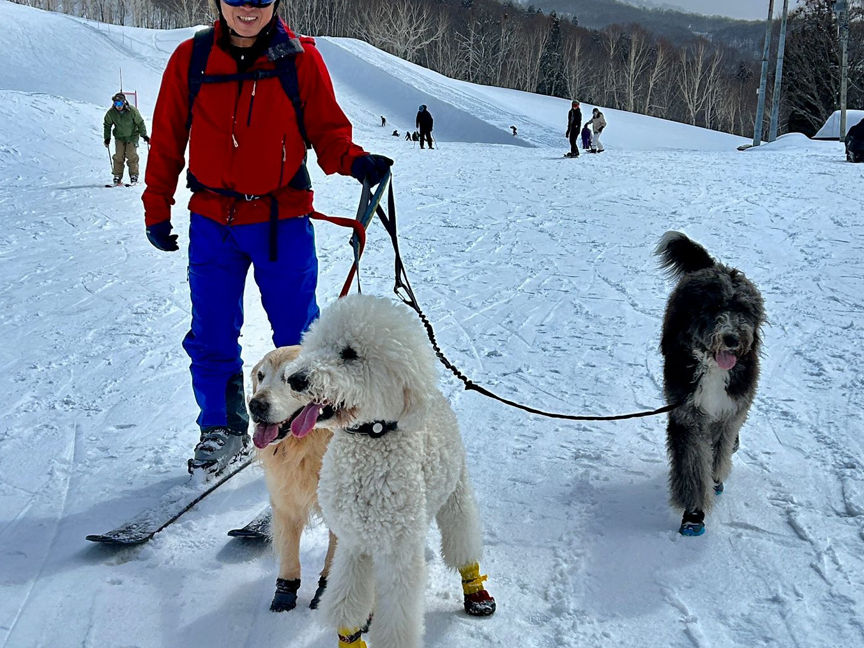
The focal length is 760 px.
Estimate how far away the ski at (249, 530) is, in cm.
330.1
